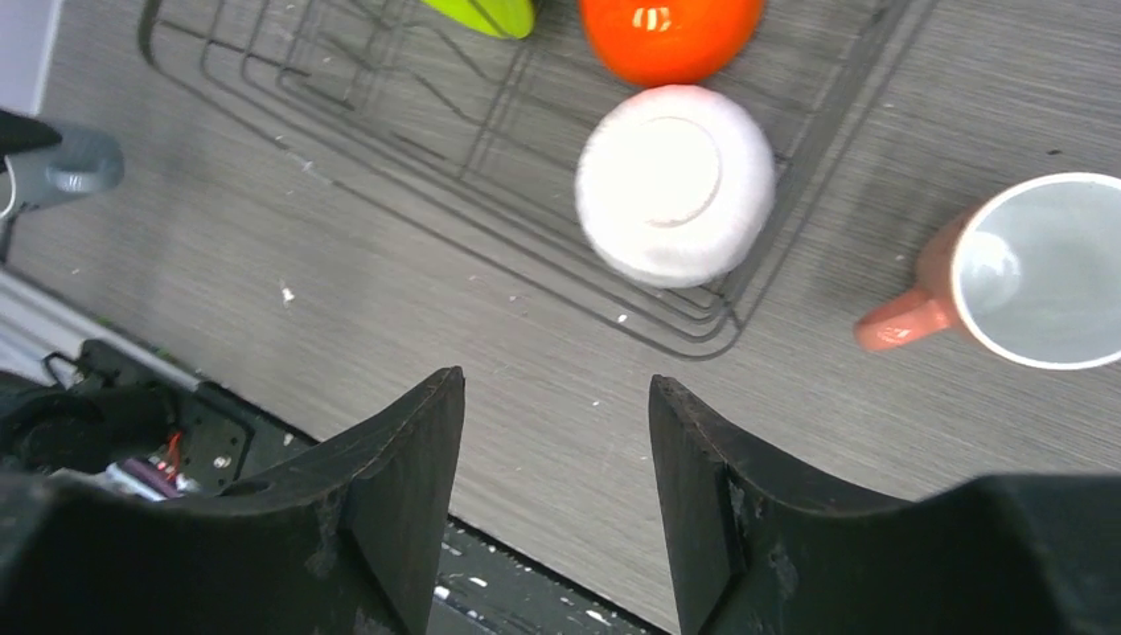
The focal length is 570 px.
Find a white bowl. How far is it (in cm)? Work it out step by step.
Position in the image: (674, 172)
Edges: (628, 277), (719, 94)
Size in the image = √((719 − 628)² + (277 − 94)²) = 204 px
Physical size ≈ 10.8 cm
Distance = focal length × physical size ÷ size in the image = 570 × 10.8 ÷ 204 = 30.2 cm
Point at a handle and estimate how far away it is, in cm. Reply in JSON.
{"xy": [912, 316], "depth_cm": 27.0}
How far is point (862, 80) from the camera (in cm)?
34.1
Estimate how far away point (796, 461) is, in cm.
8.9
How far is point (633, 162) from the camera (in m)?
0.294
